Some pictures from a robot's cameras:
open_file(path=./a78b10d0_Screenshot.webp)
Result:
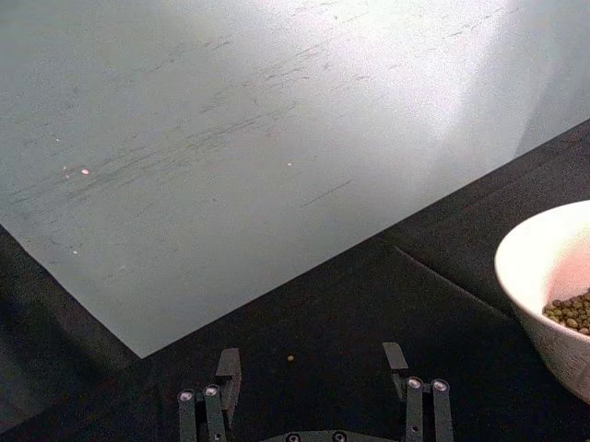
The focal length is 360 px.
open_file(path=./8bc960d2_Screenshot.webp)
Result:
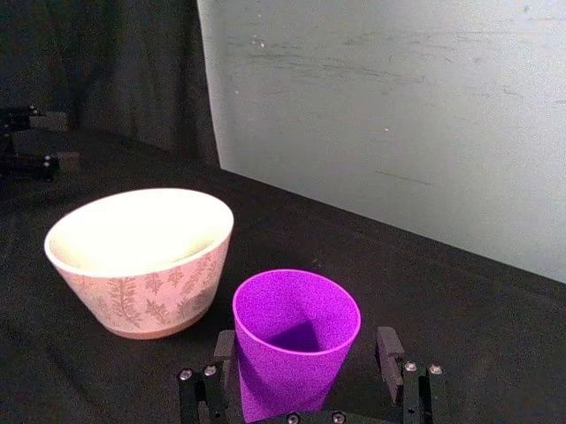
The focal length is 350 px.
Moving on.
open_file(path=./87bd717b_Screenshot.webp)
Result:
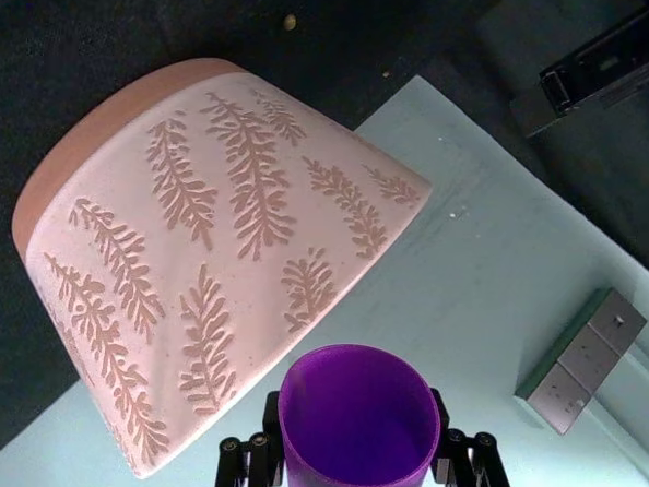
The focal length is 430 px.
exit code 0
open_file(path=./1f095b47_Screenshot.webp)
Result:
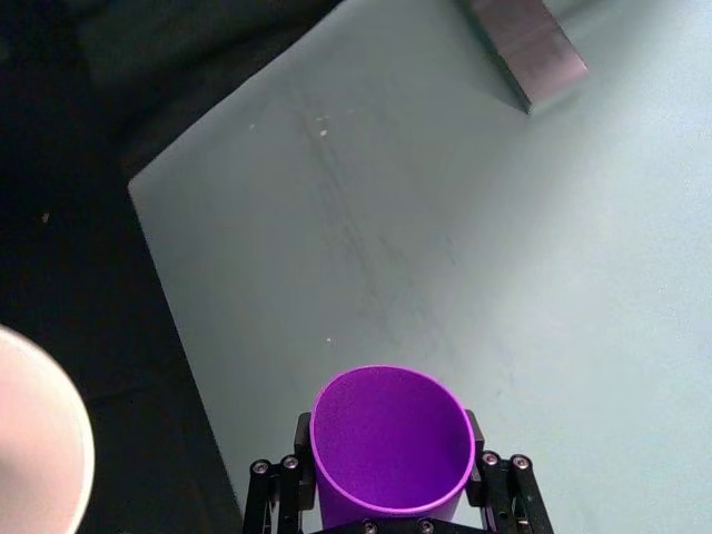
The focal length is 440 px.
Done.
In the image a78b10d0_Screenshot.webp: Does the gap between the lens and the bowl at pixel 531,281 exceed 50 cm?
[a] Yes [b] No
b
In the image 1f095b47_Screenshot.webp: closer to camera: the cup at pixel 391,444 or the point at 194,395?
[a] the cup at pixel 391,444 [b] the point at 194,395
a
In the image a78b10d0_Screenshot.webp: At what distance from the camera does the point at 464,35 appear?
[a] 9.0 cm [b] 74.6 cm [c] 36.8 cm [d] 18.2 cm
b
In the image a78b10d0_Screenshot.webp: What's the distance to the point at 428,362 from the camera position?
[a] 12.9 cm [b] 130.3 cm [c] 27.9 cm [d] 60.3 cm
c
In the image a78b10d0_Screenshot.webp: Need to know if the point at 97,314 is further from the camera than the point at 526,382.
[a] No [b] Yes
b
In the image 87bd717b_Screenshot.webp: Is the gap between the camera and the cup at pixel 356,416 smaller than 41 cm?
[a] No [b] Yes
b
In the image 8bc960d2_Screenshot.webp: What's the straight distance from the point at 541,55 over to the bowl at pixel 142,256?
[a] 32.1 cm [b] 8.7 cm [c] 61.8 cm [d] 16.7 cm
c
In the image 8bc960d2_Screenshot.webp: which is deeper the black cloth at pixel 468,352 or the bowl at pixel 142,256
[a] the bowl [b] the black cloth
a
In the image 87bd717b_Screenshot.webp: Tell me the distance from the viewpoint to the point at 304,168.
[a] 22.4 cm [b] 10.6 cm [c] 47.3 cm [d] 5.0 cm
b
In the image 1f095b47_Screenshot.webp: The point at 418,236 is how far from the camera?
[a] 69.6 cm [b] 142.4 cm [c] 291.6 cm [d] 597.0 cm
a
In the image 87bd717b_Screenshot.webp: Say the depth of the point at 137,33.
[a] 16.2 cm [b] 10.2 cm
b
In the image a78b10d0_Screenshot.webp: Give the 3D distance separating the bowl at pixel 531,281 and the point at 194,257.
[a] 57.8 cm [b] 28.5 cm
a
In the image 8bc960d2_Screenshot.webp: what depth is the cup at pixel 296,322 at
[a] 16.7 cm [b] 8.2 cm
a
